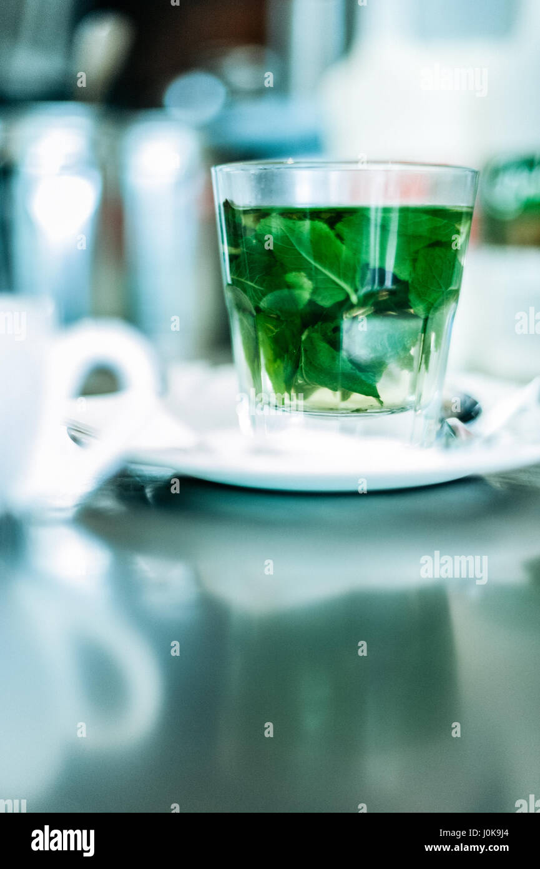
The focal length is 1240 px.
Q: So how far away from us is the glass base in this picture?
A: 0.392 m
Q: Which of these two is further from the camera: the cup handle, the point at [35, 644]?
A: the cup handle
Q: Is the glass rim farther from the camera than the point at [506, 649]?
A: yes
